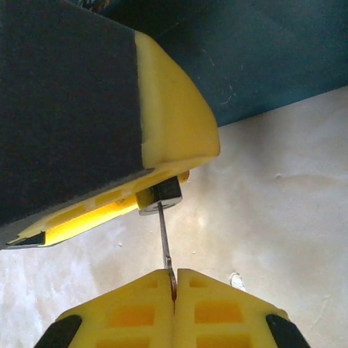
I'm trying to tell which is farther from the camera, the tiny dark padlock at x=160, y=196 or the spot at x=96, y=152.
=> tiny dark padlock at x=160, y=196
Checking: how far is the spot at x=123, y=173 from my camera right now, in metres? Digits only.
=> 0.067
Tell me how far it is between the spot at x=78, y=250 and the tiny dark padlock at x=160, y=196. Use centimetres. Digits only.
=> 10.9
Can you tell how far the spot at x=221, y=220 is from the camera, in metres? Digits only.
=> 0.124
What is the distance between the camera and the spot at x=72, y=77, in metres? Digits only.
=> 0.063
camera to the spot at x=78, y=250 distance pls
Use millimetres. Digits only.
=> 180
